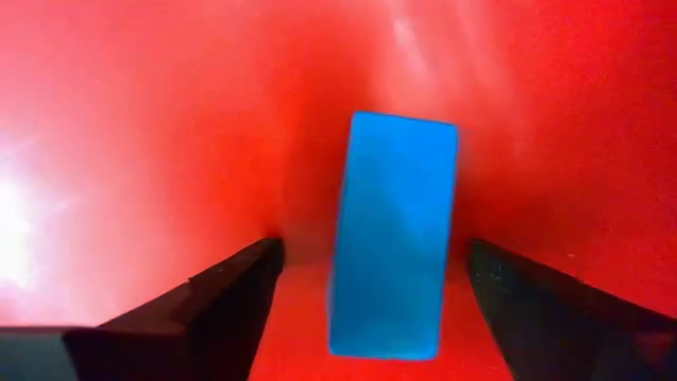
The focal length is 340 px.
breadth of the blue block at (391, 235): 0.029 m
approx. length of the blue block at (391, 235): 0.062 m
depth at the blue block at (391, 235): 0.086 m
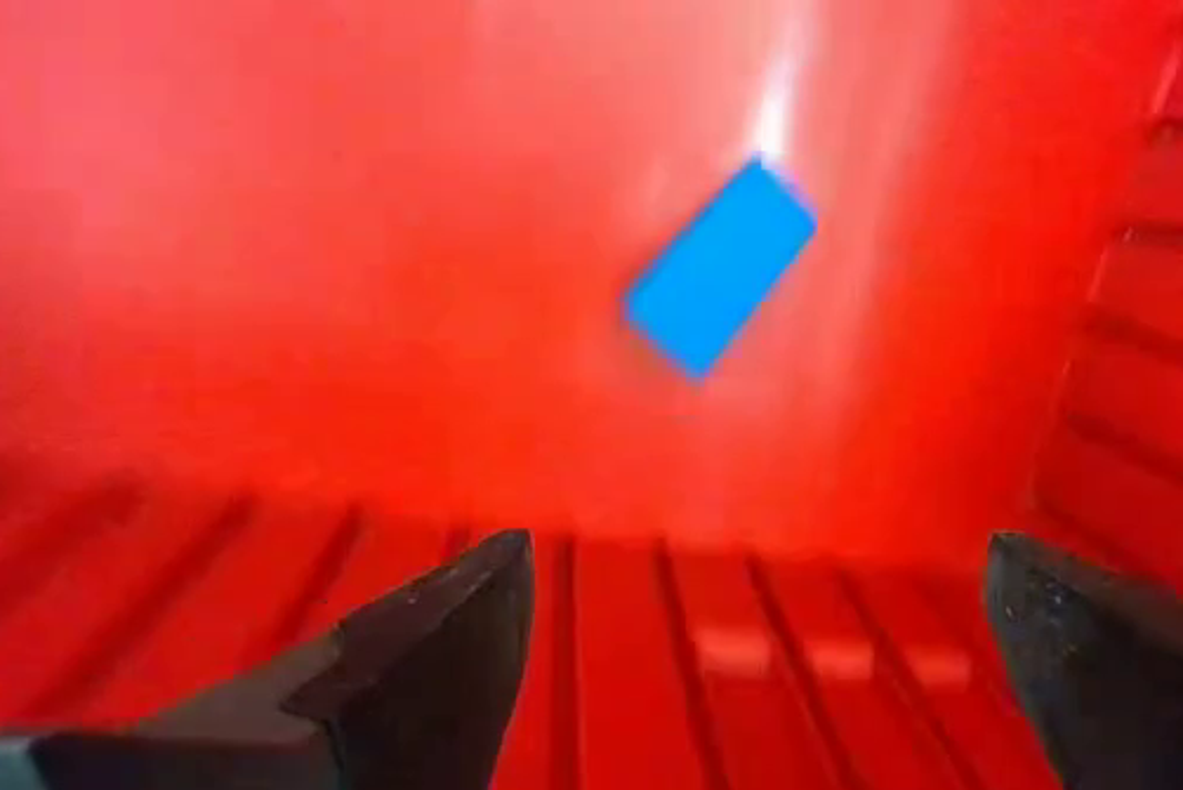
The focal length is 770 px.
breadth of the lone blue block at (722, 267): 0.033 m
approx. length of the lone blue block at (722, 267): 0.063 m
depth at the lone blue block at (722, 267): 0.227 m
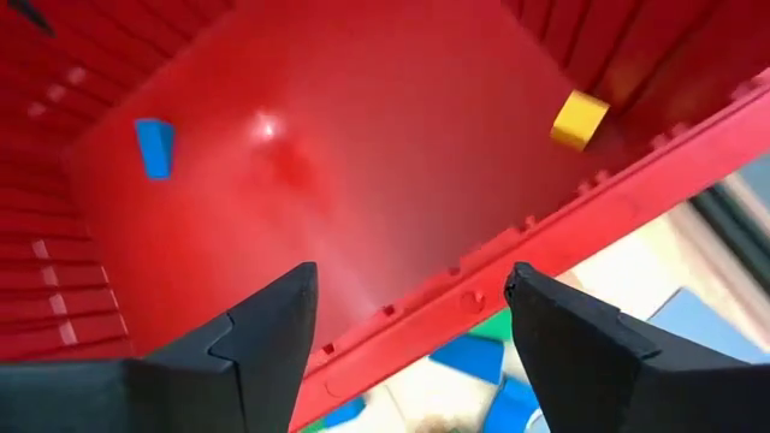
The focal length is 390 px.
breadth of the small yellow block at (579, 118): 0.031 m
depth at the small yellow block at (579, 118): 0.308 m
